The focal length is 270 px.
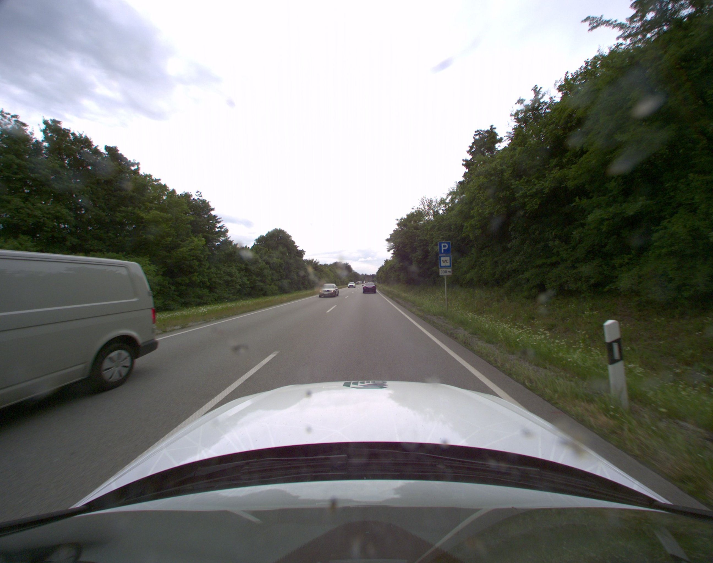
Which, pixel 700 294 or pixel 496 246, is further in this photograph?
pixel 496 246

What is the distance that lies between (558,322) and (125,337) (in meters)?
10.8

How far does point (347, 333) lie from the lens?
8.03 meters

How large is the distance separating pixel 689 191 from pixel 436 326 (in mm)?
6533

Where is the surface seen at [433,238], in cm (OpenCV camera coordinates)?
(690, -390, 2539)

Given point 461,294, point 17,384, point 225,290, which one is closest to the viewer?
point 17,384

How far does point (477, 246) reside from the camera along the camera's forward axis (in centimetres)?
1878

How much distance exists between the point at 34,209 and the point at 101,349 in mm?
20732

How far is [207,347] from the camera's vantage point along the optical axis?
6489 millimetres

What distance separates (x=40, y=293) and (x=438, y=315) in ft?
37.7

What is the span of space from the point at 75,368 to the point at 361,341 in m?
5.07

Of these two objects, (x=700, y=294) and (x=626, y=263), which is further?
(x=626, y=263)

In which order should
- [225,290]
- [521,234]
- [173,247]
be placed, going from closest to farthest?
[521,234], [173,247], [225,290]

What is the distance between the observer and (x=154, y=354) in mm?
4696

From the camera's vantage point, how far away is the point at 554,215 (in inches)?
404

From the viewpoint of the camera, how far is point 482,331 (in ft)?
26.8

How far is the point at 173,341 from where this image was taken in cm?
511

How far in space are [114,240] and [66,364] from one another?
23.3m

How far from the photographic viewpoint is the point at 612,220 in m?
7.48

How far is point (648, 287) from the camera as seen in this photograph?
7.21 metres

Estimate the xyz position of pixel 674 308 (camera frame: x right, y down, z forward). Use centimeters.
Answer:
(704, 64, 601)

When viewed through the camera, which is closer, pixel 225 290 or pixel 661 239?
pixel 661 239

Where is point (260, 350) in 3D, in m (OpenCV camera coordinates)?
(-2.28, 1.59, 6.06)
